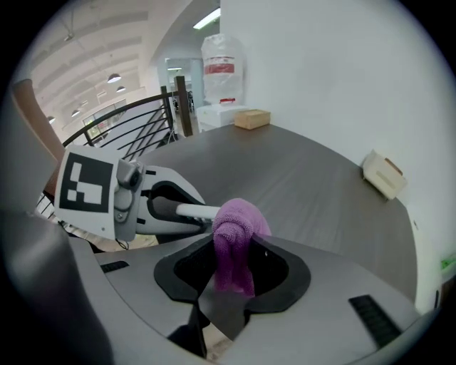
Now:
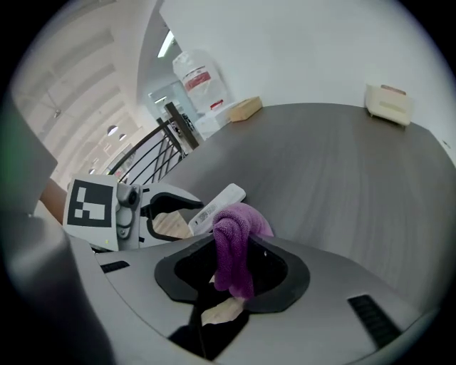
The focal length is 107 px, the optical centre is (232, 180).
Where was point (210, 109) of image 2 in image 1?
[219, 102]
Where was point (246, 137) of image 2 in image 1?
[244, 150]
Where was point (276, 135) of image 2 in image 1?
[274, 161]
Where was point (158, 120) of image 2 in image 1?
[162, 87]
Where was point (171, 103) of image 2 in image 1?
[183, 76]
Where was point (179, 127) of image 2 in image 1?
[180, 103]
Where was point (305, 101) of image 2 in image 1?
[310, 136]
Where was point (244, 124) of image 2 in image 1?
[246, 133]
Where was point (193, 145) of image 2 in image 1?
[185, 127]
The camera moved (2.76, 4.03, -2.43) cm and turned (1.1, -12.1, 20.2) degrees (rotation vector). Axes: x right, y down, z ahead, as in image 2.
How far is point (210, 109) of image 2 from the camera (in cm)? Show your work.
Same point in image 1: (219, 102)
Lens distortion: too large to triangulate
Estimated depth: about 67.7 cm
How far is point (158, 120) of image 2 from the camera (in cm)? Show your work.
Same point in image 1: (162, 87)
Lens distortion: too large to triangulate
Estimated depth: about 230.7 cm
